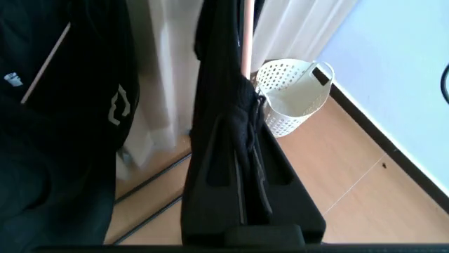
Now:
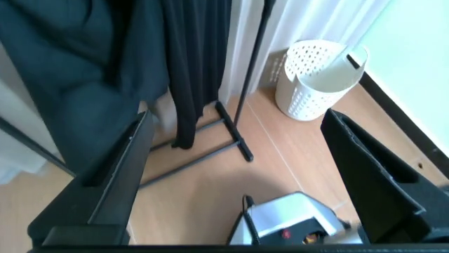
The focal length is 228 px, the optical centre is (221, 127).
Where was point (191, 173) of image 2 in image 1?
[174, 211]
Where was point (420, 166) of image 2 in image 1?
[384, 165]
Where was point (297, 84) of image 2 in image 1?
[270, 109]
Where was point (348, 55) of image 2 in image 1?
[315, 69]
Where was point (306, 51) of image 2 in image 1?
[274, 69]
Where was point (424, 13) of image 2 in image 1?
[378, 29]
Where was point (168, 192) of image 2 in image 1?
[152, 236]
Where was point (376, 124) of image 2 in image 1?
[344, 129]
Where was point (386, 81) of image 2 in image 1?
[350, 88]
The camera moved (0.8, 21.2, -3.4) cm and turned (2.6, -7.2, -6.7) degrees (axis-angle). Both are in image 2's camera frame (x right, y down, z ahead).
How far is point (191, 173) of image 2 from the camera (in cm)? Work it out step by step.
In image 1: (174, 211)
Lens distortion: small
Without the rotation = (174, 211) rotated by (-2.6, 7.2, 6.7) degrees = (193, 217)
Parallax in y = 217 − 173 = 44 px
Pixels from centre = 217 − 127 = 90 px
Depth = (focal length × move down − pixels from centre × move ahead) / parallax = (228 × 21.2 − 90 × (-3.4)) / 44 = (4833.6 − (-306)) / 44 = 5139.6 / 44 = 116.8 cm
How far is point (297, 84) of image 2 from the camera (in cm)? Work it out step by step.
In image 1: (270, 109)
Lens distortion: small
Without the rotation = (270, 109) rotated by (-2.6, 7.2, 6.7) degrees = (302, 127)
Parallax in y = 127 − 84 = 43 px
Pixels from centre = 127 − 127 = 0 px
Depth = (focal length × move down − pixels from centre × move ahead) / parallax = (228 × 21.2 − 0 × (-3.4)) / 43 = (4833.6 − 0) / 43 = 4833.6 / 43 = 112.4 cm
